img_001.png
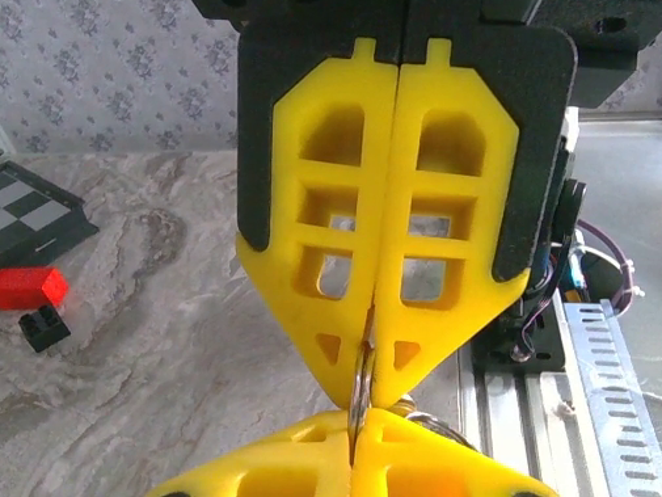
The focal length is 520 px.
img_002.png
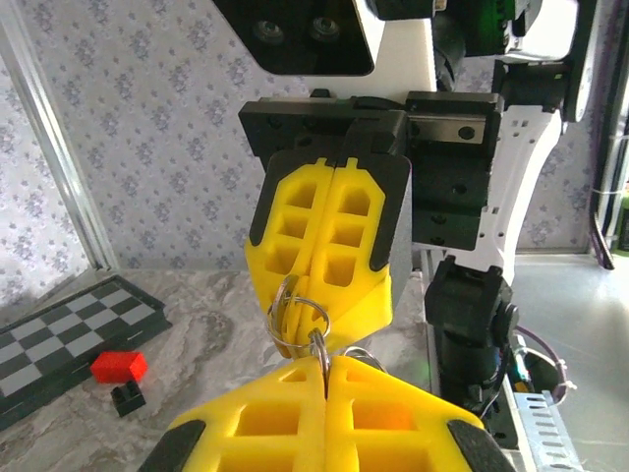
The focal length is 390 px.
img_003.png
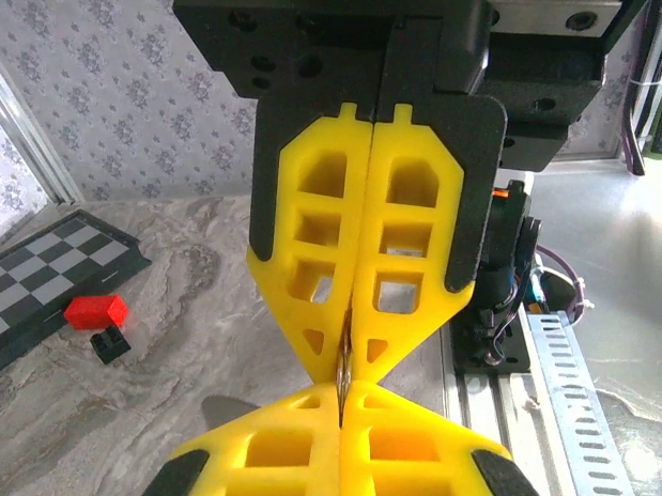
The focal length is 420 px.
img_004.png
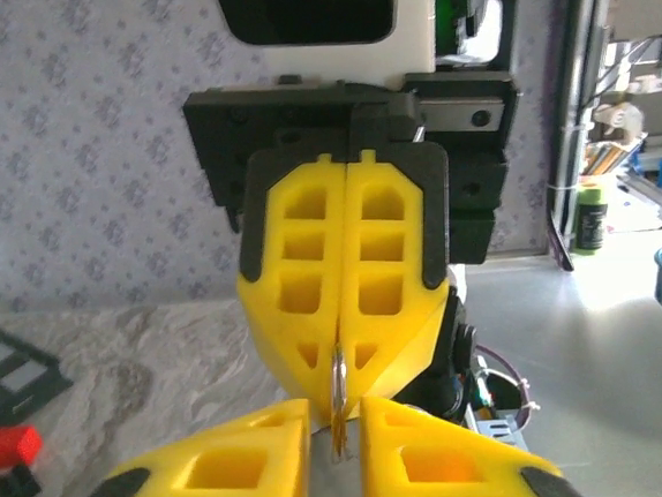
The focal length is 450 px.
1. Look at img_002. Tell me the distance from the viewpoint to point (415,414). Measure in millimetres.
66 millimeters
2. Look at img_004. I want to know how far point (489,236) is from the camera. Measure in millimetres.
162 millimeters
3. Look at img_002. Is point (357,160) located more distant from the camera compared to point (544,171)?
no
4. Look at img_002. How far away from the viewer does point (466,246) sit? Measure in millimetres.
172 millimeters
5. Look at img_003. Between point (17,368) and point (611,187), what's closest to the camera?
point (17,368)
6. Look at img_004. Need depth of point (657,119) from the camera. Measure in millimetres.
1060 millimeters
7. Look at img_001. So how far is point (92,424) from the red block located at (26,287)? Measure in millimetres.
167 millimeters
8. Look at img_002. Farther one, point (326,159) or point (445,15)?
point (445,15)
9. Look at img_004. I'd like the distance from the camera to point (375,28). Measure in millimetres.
118 millimeters
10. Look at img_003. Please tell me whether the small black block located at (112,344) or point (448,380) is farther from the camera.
the small black block located at (112,344)
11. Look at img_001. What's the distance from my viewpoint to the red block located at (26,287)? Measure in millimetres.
487 millimeters
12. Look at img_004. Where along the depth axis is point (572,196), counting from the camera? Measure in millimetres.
675 millimeters
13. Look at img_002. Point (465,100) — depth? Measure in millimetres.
137 millimeters
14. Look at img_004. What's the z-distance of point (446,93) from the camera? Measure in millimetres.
139 millimeters
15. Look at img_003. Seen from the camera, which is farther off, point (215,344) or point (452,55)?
point (215,344)
